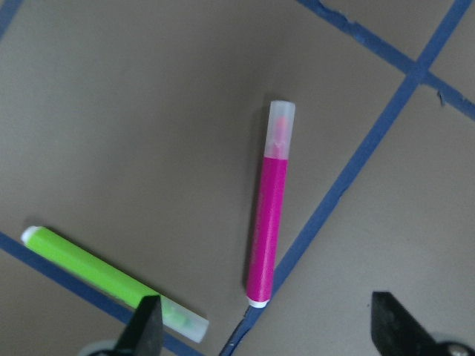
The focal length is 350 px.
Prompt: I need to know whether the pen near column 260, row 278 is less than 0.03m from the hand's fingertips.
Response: No

